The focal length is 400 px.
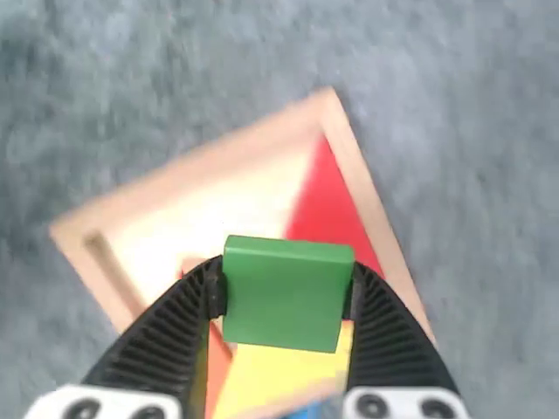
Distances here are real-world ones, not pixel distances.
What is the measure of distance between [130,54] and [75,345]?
0.130 meters

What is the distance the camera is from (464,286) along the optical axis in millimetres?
179

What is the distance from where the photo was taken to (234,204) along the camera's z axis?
163mm

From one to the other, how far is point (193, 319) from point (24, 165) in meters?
0.106

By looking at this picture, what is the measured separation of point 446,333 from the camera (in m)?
0.187

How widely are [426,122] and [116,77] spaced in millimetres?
120

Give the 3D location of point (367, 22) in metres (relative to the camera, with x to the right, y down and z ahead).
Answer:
(0.034, -0.067, 0.146)

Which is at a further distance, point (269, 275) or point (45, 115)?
point (45, 115)

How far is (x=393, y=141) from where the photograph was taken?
0.522 ft

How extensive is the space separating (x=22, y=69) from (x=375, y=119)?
133 mm

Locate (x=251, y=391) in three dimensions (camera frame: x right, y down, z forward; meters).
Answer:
(-0.011, 0.085, 0.180)

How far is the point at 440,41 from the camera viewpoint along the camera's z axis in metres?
0.149

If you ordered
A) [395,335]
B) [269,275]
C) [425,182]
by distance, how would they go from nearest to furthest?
[395,335]
[269,275]
[425,182]

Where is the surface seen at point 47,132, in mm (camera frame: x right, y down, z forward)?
(-87, -28, 152)

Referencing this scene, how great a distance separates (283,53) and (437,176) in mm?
79

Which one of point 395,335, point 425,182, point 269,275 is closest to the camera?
point 395,335

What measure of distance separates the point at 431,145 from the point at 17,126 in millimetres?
161

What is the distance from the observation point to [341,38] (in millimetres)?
147

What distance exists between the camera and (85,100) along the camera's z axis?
0.150 m

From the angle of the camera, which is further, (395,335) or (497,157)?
(497,157)

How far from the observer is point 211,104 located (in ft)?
0.498

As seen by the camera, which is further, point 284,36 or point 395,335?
point 284,36

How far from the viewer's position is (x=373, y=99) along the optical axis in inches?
6.06
